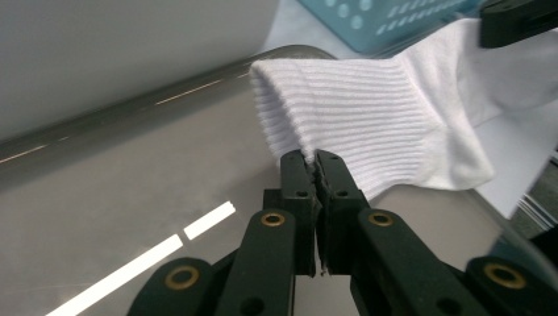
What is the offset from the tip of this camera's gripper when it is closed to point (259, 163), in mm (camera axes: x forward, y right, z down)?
(43, -20, -4)

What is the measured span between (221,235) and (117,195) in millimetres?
51

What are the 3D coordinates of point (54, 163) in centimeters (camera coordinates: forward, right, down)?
(13.1, -10.4, 0.3)

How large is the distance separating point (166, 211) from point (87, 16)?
3.31 inches

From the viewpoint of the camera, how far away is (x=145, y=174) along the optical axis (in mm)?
138

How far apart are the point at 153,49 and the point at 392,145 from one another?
0.425 ft

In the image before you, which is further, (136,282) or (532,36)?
(532,36)

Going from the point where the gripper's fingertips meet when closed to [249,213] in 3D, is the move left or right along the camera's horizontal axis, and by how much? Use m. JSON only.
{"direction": "left", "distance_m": 0.024}

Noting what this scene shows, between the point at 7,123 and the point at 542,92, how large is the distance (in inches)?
11.80

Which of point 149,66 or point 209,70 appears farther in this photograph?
point 209,70

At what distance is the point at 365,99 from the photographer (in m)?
0.133

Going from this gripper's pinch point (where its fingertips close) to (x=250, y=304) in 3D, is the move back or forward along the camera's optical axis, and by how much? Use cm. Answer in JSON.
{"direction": "back", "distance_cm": 6.7}

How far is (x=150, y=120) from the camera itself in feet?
0.505

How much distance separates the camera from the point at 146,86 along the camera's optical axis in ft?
0.504

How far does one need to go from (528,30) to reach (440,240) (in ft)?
0.423

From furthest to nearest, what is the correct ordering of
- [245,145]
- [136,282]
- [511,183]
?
[511,183] > [245,145] > [136,282]

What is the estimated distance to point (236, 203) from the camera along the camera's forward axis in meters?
0.142

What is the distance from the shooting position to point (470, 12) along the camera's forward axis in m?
0.321

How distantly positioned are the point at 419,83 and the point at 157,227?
0.516ft

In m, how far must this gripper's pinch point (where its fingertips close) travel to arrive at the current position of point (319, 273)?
0.048

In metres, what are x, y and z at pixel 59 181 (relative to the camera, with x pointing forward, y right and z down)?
(0.127, -0.099, 0.010)

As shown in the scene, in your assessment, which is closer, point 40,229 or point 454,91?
point 40,229

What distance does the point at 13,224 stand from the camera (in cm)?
11.5

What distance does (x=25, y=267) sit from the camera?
108 mm

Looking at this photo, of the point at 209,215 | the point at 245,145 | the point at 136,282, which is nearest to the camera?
the point at 136,282

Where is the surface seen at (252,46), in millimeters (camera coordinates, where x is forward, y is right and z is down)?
(188, -18, -73)

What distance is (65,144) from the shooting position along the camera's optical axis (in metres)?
0.137
